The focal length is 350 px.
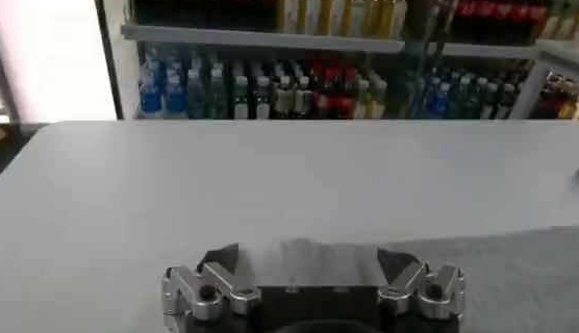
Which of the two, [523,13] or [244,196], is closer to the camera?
[244,196]

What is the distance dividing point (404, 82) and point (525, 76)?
0.625 m

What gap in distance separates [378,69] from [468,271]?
4.030 ft

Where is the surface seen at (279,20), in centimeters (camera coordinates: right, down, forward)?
(-3.1, -45.7, 107.8)

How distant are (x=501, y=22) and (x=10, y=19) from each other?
1939 mm

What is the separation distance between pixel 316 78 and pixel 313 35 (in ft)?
0.504

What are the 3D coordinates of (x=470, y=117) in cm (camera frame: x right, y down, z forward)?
(72.6, -19.9, 137.7)

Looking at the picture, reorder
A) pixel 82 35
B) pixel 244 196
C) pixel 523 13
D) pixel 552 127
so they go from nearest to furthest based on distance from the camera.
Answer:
pixel 244 196 → pixel 552 127 → pixel 523 13 → pixel 82 35

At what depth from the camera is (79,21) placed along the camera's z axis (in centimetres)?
148.2

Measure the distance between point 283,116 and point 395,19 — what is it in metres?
0.486

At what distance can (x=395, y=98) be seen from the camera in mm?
1271

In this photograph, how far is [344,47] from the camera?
1.127 metres

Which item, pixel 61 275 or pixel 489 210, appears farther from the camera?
pixel 489 210

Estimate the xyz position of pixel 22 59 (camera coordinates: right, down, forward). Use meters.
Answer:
(-1.184, -0.473, 1.517)

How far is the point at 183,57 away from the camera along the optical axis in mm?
1216

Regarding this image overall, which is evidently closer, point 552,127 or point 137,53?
point 552,127

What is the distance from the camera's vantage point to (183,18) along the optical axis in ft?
3.326

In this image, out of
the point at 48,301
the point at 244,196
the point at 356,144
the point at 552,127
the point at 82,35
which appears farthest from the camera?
the point at 82,35

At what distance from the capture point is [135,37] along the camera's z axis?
0.993 m

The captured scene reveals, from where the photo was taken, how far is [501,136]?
43.7 cm

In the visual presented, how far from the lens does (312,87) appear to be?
47.41 inches

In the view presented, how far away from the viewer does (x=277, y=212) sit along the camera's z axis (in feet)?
0.894

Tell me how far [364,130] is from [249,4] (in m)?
0.796
